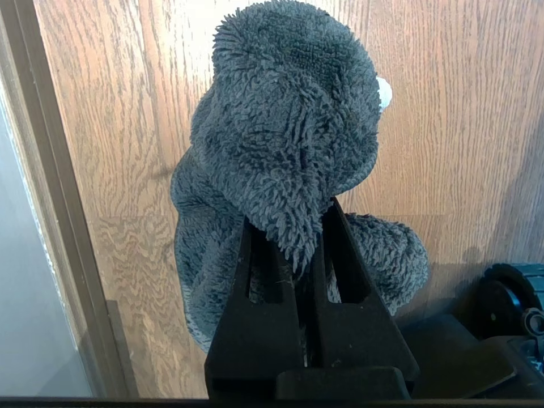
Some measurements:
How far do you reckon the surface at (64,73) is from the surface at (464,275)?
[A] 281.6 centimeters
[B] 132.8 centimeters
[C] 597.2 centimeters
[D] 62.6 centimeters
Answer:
[D]
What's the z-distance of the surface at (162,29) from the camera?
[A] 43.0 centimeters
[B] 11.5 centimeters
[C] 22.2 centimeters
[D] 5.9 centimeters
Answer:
[A]
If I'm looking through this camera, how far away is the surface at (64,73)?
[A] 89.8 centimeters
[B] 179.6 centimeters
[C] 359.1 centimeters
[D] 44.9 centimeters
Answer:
[D]
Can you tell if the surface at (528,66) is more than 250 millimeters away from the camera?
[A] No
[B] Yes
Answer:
[B]
